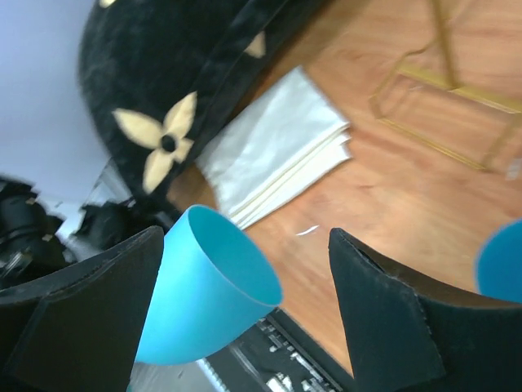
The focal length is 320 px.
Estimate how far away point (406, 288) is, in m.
0.08
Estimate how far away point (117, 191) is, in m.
0.78
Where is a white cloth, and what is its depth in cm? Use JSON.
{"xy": [287, 139], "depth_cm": 50.1}
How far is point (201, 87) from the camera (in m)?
0.48
